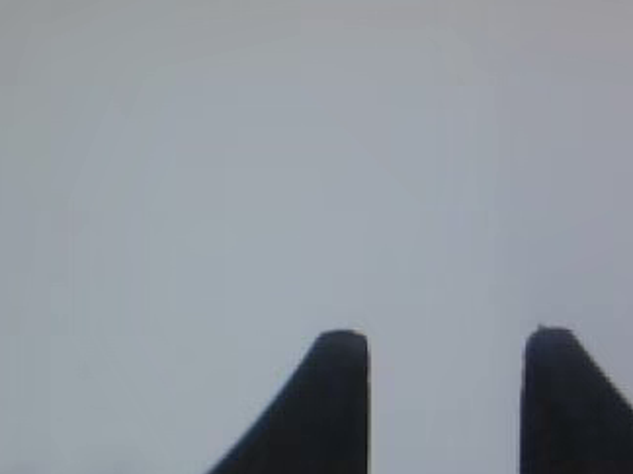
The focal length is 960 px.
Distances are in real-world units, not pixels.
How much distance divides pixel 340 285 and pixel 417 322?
3.4 centimetres

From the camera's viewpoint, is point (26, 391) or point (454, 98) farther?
point (454, 98)

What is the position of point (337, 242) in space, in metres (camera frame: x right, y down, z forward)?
(0.008, 0.002, 0.389)

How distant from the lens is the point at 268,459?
0.09m

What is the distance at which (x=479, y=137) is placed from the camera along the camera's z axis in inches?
15.94

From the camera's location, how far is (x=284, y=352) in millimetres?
368

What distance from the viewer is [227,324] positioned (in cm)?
37.8

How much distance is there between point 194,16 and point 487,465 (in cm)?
25.2

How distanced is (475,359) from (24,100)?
23.6cm

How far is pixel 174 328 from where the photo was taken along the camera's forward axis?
38.0cm

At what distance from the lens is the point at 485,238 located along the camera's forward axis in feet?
1.25

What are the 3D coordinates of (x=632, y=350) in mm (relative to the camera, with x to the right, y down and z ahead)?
(116, 42, 349)

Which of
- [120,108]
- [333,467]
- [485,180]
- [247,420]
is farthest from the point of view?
[120,108]

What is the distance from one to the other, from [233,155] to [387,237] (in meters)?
0.08

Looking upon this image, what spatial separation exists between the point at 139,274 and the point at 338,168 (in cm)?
9.0

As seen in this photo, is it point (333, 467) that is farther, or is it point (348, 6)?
point (348, 6)

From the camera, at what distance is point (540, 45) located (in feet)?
1.40

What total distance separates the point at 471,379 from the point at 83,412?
14.1 cm

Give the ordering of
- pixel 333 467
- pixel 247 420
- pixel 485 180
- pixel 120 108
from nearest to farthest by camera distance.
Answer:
pixel 333 467 < pixel 247 420 < pixel 485 180 < pixel 120 108

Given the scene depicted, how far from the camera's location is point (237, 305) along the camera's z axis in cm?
38.1

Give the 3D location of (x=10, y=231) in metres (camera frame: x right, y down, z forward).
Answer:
(-0.123, -0.003, 0.413)

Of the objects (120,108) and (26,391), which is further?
(120,108)

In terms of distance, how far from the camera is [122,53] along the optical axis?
45.6 centimetres
